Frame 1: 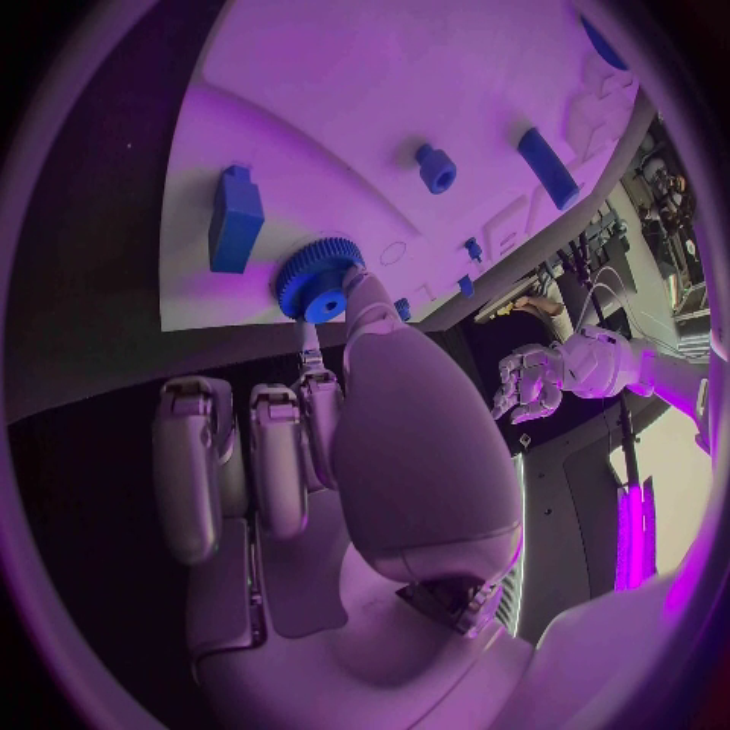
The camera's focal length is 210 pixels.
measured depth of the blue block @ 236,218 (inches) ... 1.9
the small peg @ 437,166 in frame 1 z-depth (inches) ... 2.4
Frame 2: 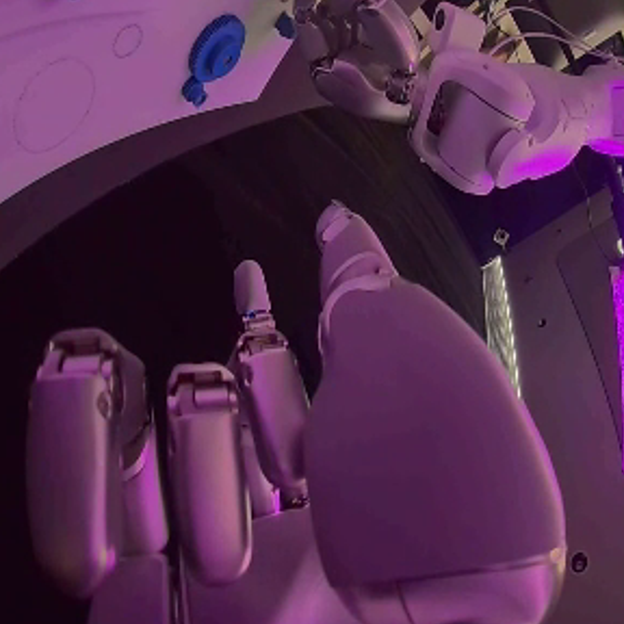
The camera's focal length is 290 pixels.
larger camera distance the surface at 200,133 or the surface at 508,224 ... surface at 508,224
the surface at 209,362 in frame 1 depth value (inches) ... 6.6
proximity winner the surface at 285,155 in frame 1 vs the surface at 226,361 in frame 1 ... surface at 285,155 in frame 1
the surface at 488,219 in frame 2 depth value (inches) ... 90.1
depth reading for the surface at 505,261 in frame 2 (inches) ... 89.8
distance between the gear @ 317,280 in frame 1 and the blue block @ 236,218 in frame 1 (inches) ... 2.5
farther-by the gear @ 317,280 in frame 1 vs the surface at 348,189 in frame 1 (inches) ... 1.1
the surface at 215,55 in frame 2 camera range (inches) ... 9.0
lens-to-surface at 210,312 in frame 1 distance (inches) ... 4.4
